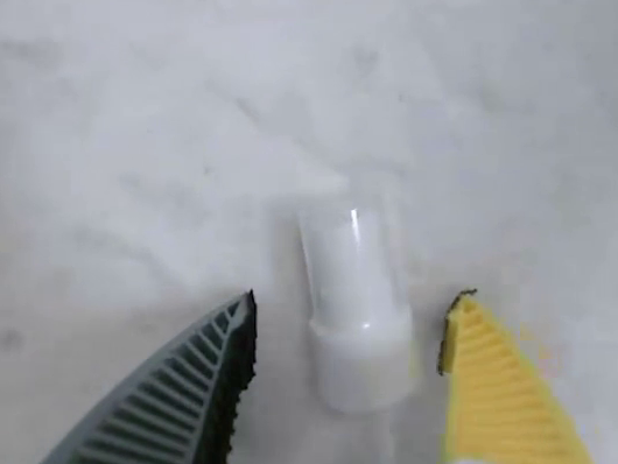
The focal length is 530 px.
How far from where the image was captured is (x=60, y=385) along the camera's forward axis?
0.129 meters

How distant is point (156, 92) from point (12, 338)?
0.069 meters

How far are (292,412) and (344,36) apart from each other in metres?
0.091

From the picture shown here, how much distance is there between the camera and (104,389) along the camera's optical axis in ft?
0.427

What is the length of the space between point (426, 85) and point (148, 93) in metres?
0.060

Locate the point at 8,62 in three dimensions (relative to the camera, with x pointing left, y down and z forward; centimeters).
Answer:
(6.4, -3.6, 11.1)

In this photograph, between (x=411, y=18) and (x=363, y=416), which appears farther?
(x=363, y=416)

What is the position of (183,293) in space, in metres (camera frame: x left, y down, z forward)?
(0.030, 0.015, 0.125)

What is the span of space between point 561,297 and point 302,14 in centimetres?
8.9

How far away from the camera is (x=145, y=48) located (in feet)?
0.364

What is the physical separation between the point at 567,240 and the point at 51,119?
12.0 cm

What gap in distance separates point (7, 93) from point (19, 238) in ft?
0.106

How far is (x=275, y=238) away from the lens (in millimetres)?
123

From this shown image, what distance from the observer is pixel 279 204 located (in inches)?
4.75

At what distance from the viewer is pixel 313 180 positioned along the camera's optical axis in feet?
0.391

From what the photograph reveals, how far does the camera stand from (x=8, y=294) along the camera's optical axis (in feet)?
0.404

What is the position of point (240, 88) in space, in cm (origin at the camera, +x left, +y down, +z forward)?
(1.5, -3.1, 11.3)

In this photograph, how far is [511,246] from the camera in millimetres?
125

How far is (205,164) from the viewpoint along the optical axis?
118 millimetres
